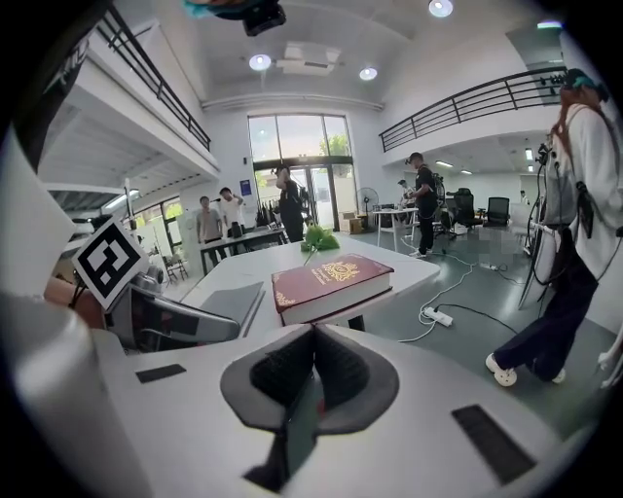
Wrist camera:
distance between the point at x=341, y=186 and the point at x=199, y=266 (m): 5.37
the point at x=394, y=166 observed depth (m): 5.21
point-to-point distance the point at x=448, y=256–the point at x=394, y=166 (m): 4.83
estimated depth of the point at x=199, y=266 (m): 3.58
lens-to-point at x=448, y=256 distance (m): 2.09
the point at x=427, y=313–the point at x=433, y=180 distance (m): 1.93
